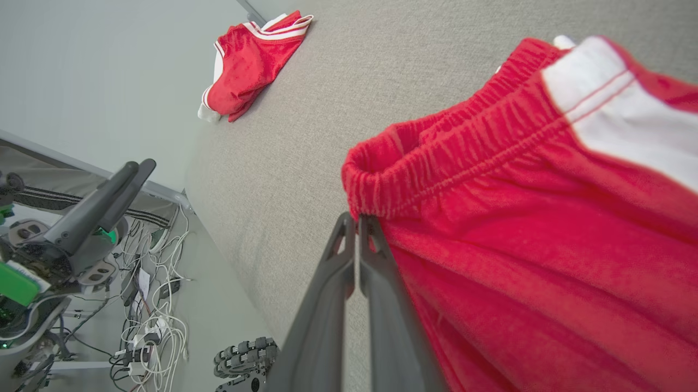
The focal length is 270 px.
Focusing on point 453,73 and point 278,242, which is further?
point 278,242

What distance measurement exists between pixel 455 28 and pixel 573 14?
0.231ft

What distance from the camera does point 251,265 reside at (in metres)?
0.27

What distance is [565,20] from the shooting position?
0.15 metres

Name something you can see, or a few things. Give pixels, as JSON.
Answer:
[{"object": "shorts", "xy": [518, 244]}]

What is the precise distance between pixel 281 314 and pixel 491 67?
0.24 metres

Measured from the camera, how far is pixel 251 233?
0.28m

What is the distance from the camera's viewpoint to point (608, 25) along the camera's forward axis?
5.31 inches

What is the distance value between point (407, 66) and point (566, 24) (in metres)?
0.10

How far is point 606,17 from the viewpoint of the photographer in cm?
13.7

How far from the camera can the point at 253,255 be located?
0.27 metres

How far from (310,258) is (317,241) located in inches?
0.59

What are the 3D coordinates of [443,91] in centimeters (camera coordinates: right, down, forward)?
(6.5, -7.1, 18.3)

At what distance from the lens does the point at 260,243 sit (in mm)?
268

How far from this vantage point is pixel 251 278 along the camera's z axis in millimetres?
272

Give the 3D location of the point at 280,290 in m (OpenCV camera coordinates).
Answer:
(-0.059, 0.084, 0.235)
